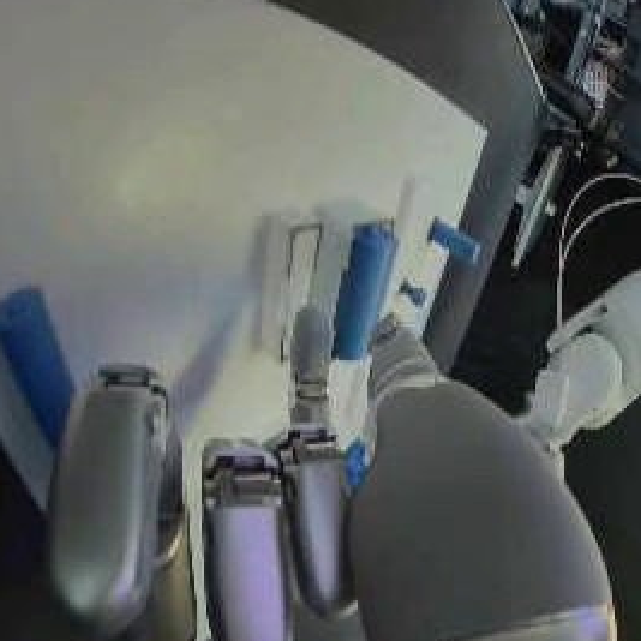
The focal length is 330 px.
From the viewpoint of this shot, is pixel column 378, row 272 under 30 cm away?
Yes

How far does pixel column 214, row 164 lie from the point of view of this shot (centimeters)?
10.9 cm or so.

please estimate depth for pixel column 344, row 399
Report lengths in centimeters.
Approximately 27.3 cm.

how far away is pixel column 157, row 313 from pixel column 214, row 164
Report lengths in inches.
Best guess: 1.8 in.

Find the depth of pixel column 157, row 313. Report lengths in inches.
Depth: 4.4 in.

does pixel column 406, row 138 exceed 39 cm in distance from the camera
No

